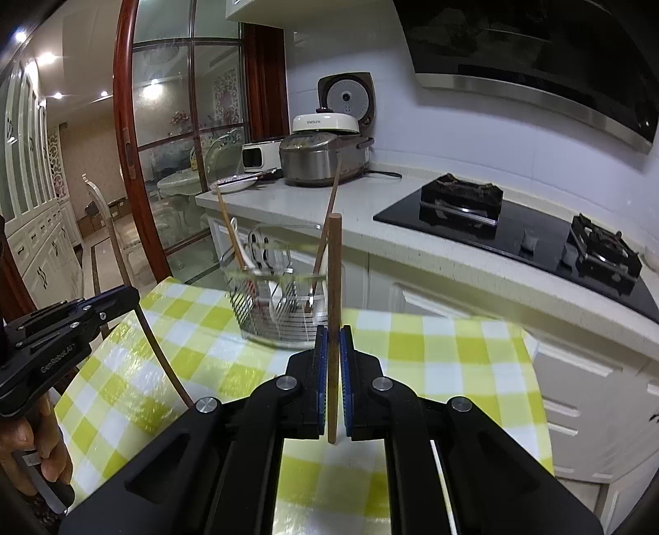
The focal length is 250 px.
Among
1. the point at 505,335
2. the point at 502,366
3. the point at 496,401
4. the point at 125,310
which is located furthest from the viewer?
the point at 505,335

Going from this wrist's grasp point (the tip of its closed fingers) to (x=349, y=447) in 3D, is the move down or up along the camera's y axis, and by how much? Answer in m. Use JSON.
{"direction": "down", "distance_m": 0.168}

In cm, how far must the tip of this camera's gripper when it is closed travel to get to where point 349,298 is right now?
51.9

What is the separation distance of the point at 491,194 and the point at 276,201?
23.47 inches

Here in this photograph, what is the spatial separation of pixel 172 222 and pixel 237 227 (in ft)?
1.465

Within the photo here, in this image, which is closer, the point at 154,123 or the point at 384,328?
the point at 384,328

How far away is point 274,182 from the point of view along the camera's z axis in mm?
950

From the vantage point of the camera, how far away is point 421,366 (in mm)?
337

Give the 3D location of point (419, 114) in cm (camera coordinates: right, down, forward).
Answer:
(33.3, -60.3, 79.2)

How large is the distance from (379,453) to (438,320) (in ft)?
0.833

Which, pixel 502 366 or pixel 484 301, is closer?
pixel 502 366

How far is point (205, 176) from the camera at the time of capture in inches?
41.33

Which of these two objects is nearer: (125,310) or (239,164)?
(125,310)

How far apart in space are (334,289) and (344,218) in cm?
47.2

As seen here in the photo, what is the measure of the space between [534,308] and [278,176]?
0.977 m

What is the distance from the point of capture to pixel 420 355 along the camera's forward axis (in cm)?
35.5

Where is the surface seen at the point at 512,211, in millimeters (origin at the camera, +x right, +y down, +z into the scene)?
(538, -181, 600)

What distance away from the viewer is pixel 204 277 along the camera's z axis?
4.132ft

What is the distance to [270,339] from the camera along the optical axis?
35.8 cm

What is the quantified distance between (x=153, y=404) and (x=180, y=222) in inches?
38.77

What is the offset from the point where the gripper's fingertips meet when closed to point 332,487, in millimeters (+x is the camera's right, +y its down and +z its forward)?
(0, 196, 73)

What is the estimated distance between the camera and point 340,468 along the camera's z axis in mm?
222

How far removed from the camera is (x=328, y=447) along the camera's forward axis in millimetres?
245

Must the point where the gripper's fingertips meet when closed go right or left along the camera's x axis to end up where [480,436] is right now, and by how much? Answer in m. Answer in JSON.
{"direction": "right", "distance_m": 0.041}

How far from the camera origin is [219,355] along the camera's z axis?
0.366 meters

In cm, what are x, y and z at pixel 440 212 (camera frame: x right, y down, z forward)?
(26.7, -14.8, 57.2)

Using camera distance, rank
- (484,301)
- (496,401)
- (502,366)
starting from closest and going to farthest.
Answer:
(496,401), (502,366), (484,301)
